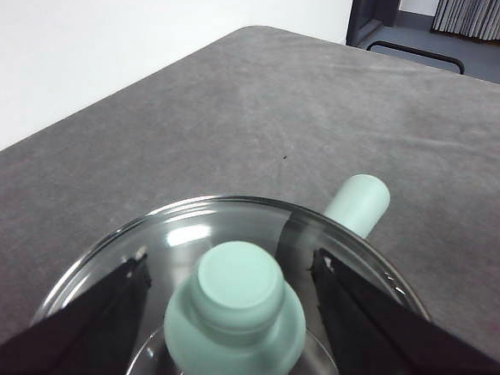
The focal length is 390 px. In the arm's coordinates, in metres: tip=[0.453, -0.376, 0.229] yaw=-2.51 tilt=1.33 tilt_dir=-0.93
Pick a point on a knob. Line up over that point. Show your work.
Knob: pixel (235, 311)
Going straight down, the gripper lands at: (235, 268)
Error right in the image ≈ 0.000 m
Error up in the image ≈ -0.014 m
Image right, in the arm's axes = (cos(yaw), sin(yaw)) = (cos(-2.51), sin(-2.51)) = (-0.807, -0.590)
Image up, in the arm's axes = (-sin(yaw), cos(yaw)) = (0.590, -0.807)
Move = error right * image right + error up * image up = 0.000 * (-0.807, -0.590) + (-0.014) * (0.590, -0.807) = (-0.008, 0.011) m
Goal = tip + move = (0.453, -0.376) + (-0.008, 0.011) = (0.445, -0.365) m
Length of the move = sqrt((-0.008)^2 + 0.011^2) = 0.014 m
Lined up already (within 0.02 m)? 0.014 < 0.02, so yes
